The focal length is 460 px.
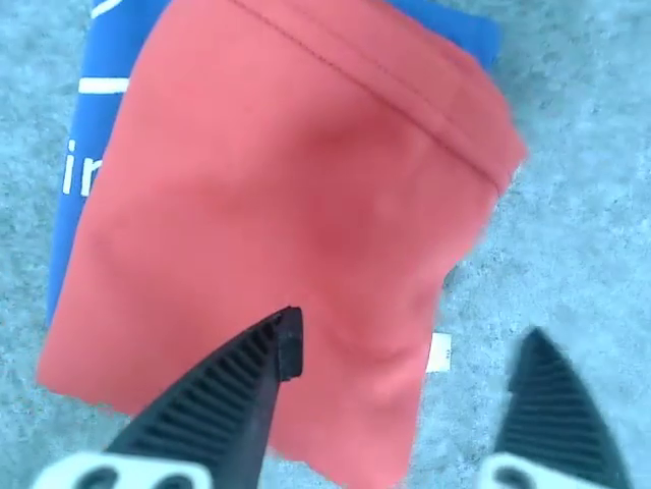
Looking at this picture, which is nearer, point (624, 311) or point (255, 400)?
point (255, 400)

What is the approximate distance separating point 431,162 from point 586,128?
0.09 meters

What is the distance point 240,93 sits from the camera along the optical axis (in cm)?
15.4

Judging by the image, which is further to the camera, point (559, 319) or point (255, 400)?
point (559, 319)

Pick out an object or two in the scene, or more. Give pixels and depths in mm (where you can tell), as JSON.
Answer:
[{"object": "blue shirt", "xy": [93, 142], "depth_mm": 154}, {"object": "folded red shirt", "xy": [285, 182]}]

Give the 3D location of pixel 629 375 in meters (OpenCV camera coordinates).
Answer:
(0.154, 0.068, 0.242)

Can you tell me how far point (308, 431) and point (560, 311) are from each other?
0.14 m

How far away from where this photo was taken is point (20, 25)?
165 millimetres

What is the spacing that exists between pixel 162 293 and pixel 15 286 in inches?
2.87

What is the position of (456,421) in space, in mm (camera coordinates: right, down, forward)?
(61, 90, 234)

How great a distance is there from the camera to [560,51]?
0.637 feet

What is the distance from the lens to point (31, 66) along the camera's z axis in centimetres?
16.9

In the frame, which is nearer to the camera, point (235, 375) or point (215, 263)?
point (235, 375)

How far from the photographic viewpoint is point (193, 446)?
0.08 m

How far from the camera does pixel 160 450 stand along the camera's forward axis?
0.08 metres

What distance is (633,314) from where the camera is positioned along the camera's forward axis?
23.3 cm

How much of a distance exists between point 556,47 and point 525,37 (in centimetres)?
1.5

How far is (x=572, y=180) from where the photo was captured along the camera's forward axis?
21.0 cm
